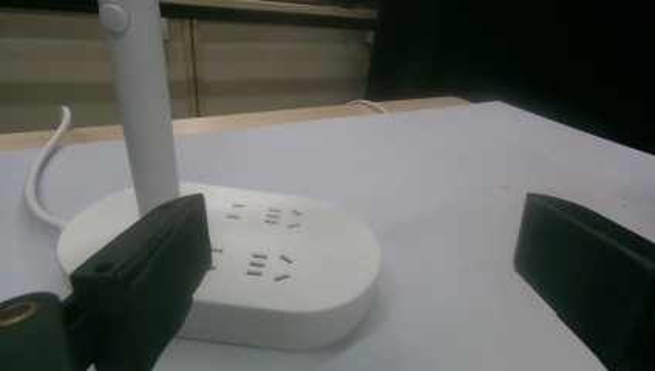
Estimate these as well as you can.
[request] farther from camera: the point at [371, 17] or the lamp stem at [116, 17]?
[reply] point at [371, 17]
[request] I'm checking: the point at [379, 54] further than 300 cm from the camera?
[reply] no
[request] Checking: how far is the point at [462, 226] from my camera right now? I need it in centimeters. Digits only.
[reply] 28.2
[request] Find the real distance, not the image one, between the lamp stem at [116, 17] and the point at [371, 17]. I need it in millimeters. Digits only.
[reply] 1592
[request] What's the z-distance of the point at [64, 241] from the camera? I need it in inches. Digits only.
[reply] 7.0
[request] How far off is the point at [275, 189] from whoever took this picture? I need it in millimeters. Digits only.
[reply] 297
